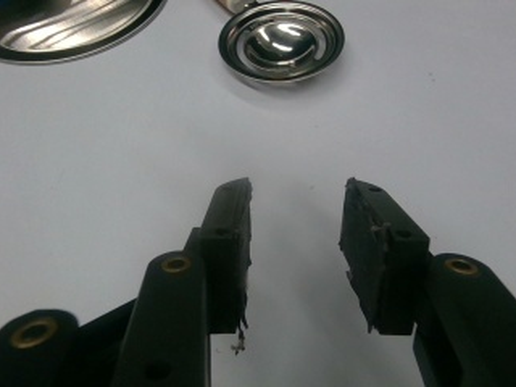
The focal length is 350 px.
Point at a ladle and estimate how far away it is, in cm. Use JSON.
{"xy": [281, 44], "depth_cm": 20.5}
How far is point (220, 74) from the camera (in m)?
0.21
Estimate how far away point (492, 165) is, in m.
0.18
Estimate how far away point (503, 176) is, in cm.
17.4
